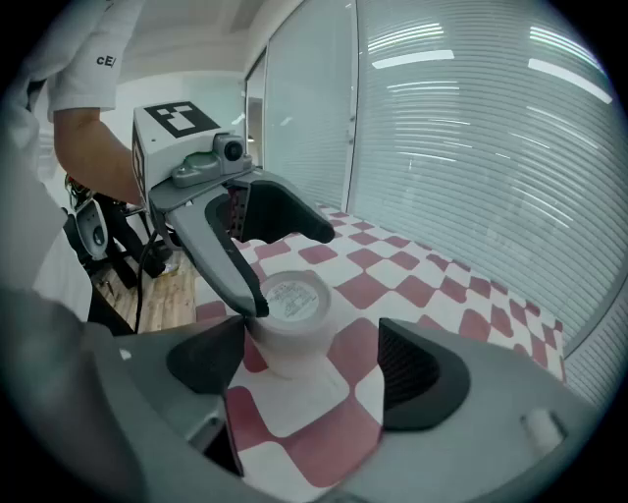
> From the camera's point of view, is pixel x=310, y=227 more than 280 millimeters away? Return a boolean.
False
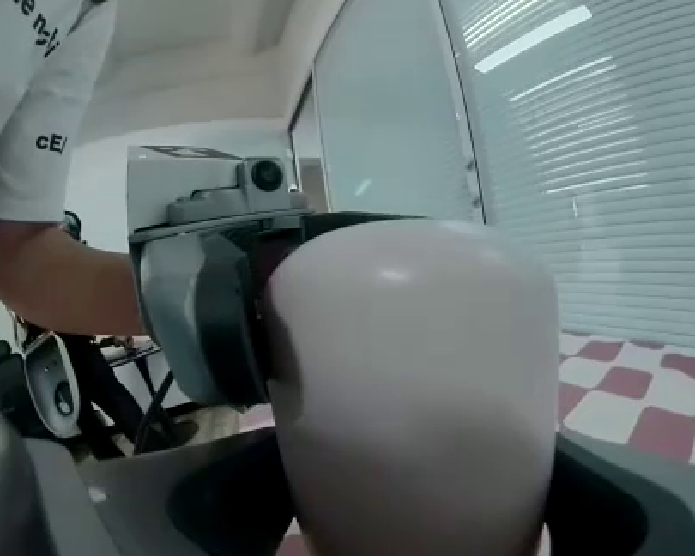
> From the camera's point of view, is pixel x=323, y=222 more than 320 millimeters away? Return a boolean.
False
